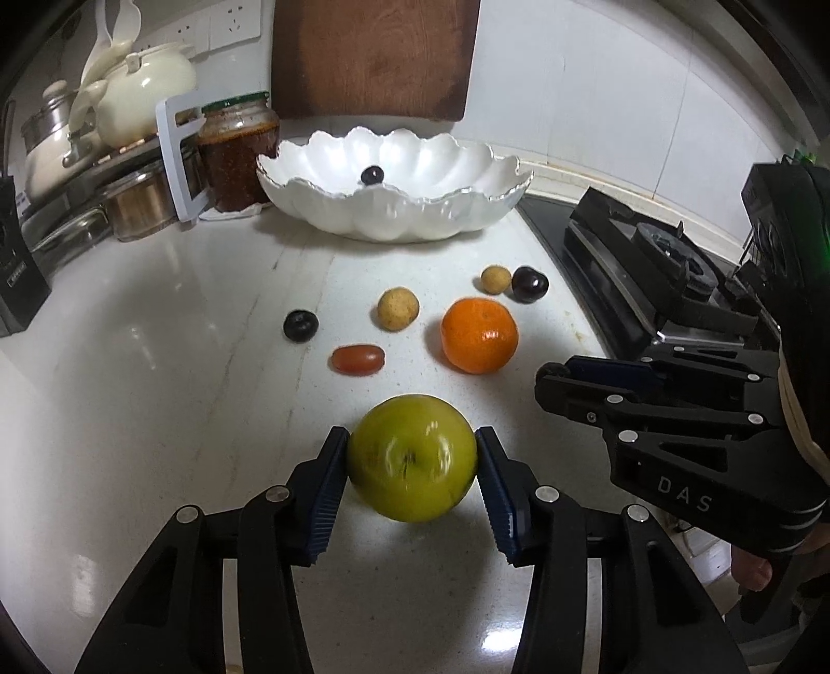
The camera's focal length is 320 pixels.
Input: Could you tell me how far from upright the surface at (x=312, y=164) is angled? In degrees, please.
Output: 33°.
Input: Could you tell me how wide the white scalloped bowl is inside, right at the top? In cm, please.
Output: 27.1 centimetres.
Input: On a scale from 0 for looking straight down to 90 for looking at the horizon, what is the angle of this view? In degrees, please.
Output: 44°.
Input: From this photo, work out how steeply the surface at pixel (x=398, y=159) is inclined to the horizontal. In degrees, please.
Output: 48°.
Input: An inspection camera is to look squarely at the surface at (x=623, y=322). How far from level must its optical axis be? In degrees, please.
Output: 89°.
